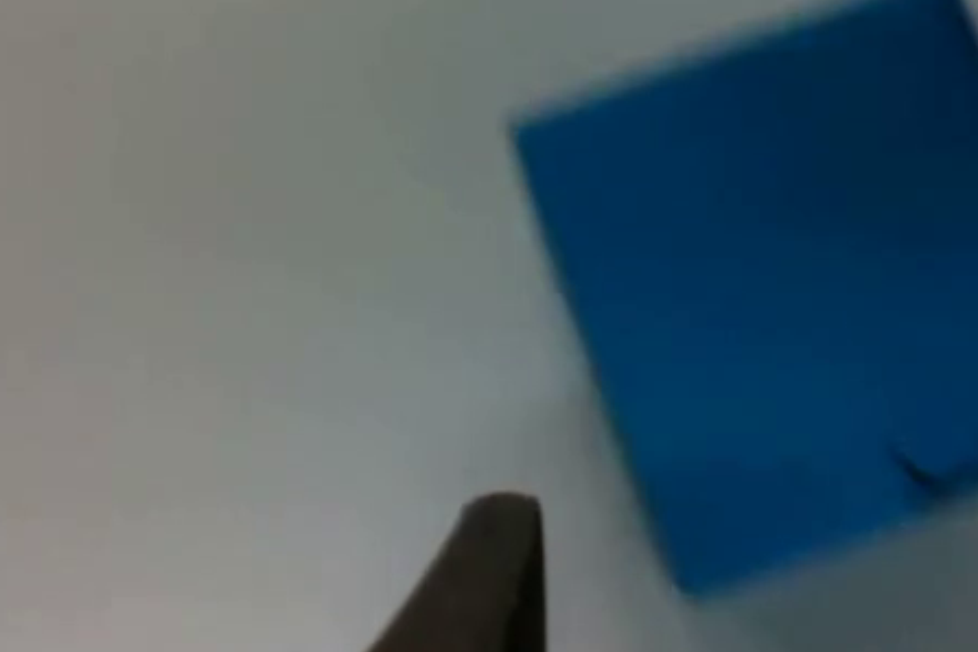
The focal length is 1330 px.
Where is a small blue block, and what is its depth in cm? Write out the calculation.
Pixel: (823, 276)
Endpoints: (737, 44), (916, 514)
Apparent size = sqrt((916 - 737)**2 + (514 - 44)**2) = 503 px
Actual size ~ 4.8 cm
Depth = focal length * actual size / apparent size = 1330 * 4.8 / 503 = 12.7 cm
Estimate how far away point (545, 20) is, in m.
0.187
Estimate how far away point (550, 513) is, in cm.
17.6
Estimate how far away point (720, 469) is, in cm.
12.4
